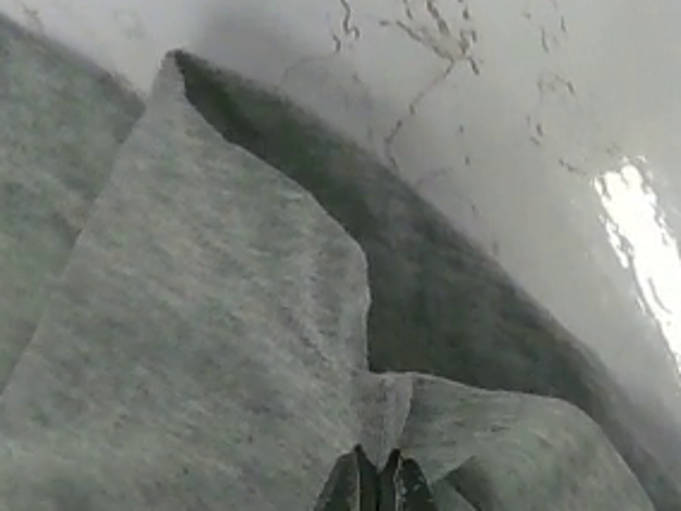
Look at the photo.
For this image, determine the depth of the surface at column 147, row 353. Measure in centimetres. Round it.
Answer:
20 centimetres
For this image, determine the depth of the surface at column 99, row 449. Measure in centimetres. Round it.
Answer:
20 centimetres
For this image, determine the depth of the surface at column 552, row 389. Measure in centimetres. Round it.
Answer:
19 centimetres
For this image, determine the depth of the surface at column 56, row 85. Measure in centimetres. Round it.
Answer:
20 centimetres
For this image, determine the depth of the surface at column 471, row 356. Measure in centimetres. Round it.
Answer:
19 centimetres
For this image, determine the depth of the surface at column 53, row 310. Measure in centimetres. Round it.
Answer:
20 centimetres
